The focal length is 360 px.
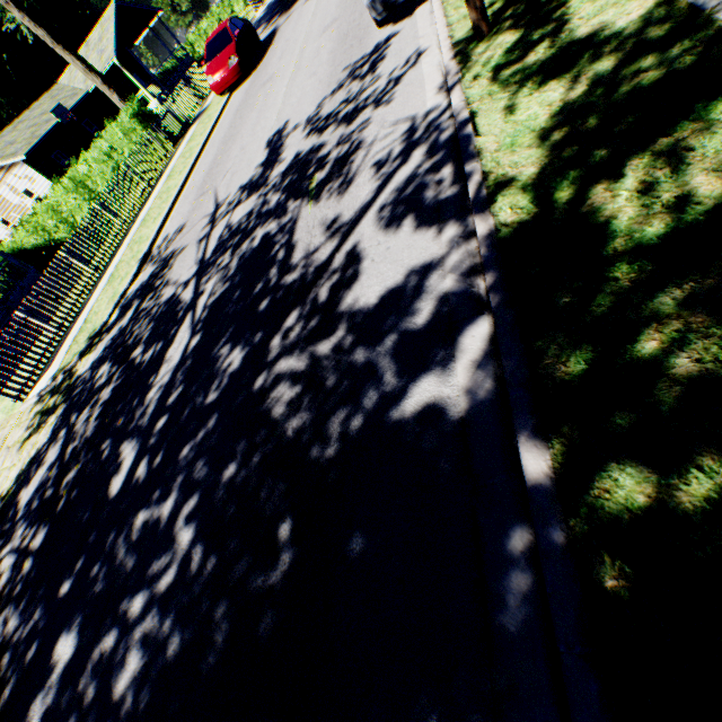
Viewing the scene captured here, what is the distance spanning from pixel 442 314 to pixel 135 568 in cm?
414

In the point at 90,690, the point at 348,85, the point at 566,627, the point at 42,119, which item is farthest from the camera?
the point at 42,119

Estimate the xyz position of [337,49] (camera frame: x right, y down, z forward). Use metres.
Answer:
(-0.60, -8.10, 9.38)

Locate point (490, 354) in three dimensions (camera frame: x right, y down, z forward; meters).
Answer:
(0.98, -0.05, 2.73)

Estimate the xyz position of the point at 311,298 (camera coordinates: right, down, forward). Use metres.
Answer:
(-0.61, -0.77, 4.45)

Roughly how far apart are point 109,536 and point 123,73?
47.4 m

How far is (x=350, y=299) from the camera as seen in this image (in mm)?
4016

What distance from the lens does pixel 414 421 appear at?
111 inches

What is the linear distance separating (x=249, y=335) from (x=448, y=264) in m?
2.79

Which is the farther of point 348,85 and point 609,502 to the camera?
point 348,85

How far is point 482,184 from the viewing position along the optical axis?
3.53 meters

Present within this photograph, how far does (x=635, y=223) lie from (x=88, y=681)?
607cm

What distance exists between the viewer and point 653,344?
2051 mm

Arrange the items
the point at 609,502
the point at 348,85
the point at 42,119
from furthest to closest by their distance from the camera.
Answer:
1. the point at 42,119
2. the point at 348,85
3. the point at 609,502

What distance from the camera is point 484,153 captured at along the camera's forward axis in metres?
3.73

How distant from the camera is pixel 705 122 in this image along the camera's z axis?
2.52m

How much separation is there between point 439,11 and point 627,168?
19.6ft

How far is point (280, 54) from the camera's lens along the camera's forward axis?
1366cm

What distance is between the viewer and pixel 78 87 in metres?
31.6

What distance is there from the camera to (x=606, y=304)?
2.31 meters

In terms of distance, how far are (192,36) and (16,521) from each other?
51.4 metres

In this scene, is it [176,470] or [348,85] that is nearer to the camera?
[176,470]
